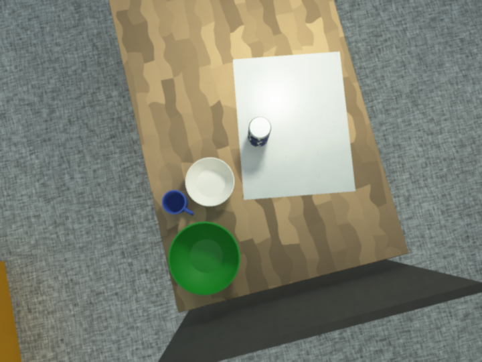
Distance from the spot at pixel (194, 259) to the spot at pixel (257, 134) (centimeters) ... 42.4 centimeters
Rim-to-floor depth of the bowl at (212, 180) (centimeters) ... 4.3 centimeters
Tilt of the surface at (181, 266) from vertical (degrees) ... 43 deg
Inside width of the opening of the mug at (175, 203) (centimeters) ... 6.3 centimeters
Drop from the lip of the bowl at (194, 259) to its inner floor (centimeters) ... 6.8 centimeters
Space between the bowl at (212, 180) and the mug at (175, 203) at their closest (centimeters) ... 1.2 centimeters
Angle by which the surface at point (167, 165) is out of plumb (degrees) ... 90 deg
